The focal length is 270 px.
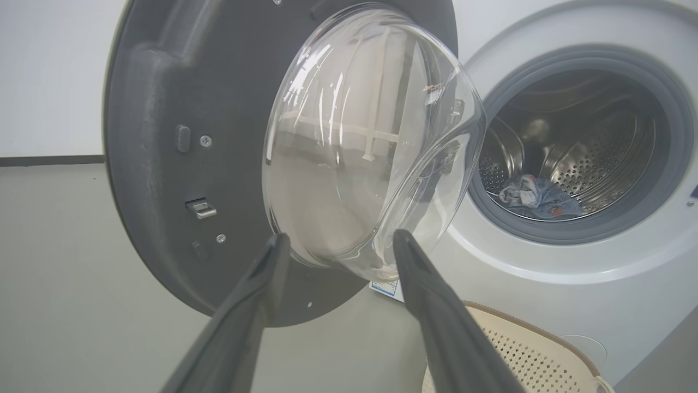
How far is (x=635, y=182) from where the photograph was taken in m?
0.426

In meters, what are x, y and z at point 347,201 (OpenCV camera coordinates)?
(-0.002, -0.008, 0.233)

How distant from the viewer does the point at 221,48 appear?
0.156m

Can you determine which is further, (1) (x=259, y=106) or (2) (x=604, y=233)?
(2) (x=604, y=233)

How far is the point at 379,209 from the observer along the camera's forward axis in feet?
0.794

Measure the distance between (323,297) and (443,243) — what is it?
13.11 inches

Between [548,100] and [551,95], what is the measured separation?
0.013 meters

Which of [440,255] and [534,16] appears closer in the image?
[534,16]

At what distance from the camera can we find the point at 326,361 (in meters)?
0.559

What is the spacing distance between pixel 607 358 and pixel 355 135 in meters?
0.708

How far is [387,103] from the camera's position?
0.235m

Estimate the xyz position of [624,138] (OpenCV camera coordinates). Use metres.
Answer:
(0.697, -0.187, 0.641)

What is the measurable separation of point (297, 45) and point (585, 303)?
657 mm

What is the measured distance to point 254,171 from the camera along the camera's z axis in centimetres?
20.3

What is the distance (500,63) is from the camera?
43.0 centimetres

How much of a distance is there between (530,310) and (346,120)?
586 millimetres

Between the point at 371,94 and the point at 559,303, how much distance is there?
0.575 meters

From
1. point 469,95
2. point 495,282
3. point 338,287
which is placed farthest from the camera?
point 495,282

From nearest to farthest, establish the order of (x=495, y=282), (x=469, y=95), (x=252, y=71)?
(x=252, y=71) < (x=469, y=95) < (x=495, y=282)

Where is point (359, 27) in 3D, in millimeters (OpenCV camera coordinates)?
(8, -153, 217)

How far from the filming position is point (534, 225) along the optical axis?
51.9 centimetres

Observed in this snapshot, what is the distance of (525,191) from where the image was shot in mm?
595

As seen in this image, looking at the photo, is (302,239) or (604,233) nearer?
(302,239)
